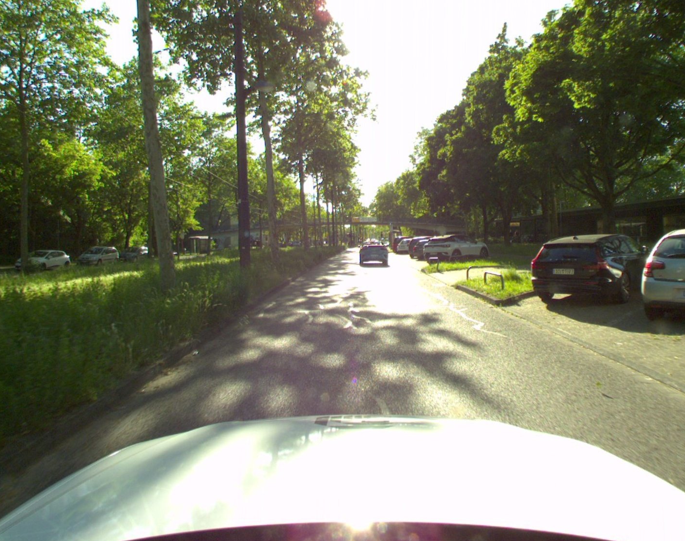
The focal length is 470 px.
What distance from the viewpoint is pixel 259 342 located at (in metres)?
7.15

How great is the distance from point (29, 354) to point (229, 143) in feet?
160

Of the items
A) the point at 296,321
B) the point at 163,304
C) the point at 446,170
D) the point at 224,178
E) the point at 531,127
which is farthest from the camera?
the point at 224,178

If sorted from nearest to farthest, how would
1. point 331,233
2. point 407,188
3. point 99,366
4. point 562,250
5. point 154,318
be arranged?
point 99,366, point 154,318, point 562,250, point 331,233, point 407,188

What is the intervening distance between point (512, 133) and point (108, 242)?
54.3 meters

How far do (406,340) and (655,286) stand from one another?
420cm

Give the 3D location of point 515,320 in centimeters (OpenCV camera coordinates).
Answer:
(319, 89, 871)

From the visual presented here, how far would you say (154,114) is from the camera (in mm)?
8153

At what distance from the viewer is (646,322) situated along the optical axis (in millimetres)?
7785

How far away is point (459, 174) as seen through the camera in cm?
3135

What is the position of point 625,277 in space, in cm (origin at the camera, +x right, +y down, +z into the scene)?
(603, 14, 997)

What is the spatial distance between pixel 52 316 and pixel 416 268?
20.2 meters

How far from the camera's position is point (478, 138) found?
35825 mm

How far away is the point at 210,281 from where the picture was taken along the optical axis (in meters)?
8.67

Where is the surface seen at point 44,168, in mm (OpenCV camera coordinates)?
(-20871, -7063, 32685)

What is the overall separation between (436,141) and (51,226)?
130 feet

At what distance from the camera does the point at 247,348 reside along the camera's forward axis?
686cm

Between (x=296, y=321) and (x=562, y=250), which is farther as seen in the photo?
(x=562, y=250)

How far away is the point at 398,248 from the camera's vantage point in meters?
47.8

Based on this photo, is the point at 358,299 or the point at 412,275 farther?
the point at 412,275

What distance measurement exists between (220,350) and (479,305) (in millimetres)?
6259

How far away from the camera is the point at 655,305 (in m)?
7.69

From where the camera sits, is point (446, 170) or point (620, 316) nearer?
point (620, 316)
